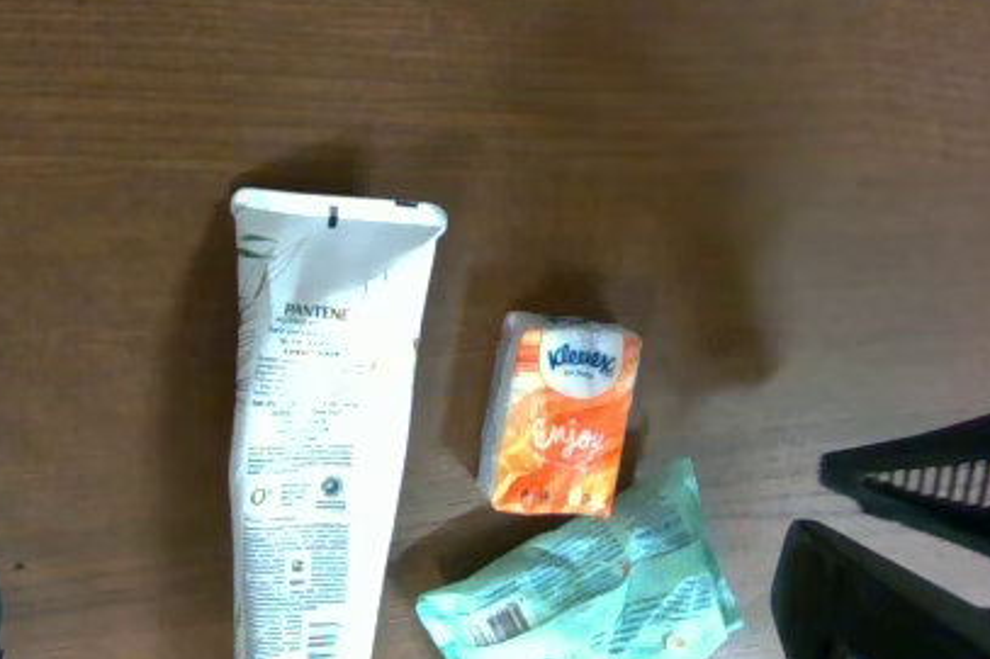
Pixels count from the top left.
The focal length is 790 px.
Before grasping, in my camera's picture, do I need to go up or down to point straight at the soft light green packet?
down
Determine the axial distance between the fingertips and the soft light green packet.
15.6 centimeters
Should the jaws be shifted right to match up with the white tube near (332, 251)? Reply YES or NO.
NO
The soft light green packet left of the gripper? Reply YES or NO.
NO
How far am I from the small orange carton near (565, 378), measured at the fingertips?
21.3 centimeters
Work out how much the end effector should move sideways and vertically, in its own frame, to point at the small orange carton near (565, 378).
right by 6.6 centimeters, down by 8.8 centimeters
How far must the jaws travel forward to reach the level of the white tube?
17.7 centimeters
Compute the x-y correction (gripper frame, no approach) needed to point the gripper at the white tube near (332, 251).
left by 1.9 centimeters, down by 3.4 centimeters
